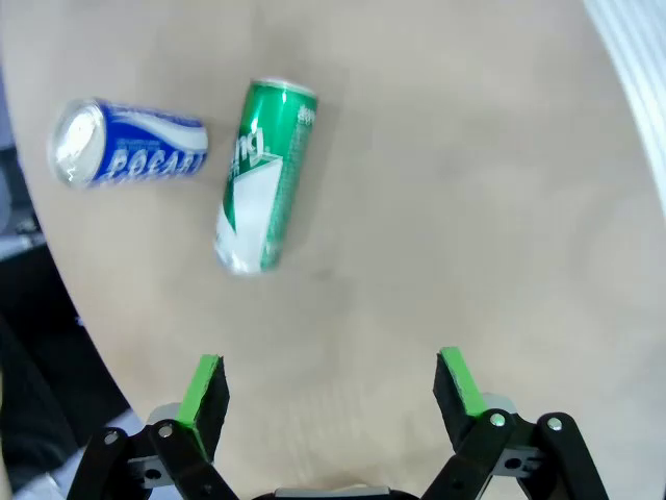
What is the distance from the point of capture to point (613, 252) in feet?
0.855

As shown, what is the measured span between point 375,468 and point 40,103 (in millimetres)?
548

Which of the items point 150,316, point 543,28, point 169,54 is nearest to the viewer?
point 543,28

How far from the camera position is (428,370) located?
311 millimetres

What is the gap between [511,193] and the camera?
0.878ft

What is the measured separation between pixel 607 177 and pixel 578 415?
0.230m

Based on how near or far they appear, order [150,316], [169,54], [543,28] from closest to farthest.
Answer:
1. [543,28]
2. [169,54]
3. [150,316]

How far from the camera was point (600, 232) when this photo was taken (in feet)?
0.852

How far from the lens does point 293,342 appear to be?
12.78 inches

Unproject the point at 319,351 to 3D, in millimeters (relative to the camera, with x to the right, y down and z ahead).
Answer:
(-10, 83, 323)

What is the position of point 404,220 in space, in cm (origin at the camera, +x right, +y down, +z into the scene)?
(5.6, -2.8, 28.6)

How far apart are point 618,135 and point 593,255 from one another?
0.105 metres

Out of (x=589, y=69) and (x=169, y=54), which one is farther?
(x=169, y=54)

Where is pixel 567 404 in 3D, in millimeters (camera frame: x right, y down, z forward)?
(230, 144, 297)

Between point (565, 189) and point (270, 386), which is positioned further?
point (270, 386)

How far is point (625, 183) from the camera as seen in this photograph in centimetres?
24.6

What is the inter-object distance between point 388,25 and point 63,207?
1.208 ft

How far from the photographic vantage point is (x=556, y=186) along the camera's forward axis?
25.9 centimetres

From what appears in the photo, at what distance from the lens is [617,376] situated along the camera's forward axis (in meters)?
0.282

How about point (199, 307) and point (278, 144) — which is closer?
point (278, 144)

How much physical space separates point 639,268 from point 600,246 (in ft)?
0.173

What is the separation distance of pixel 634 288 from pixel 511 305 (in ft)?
0.422

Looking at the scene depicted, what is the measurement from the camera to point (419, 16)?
0.247 meters
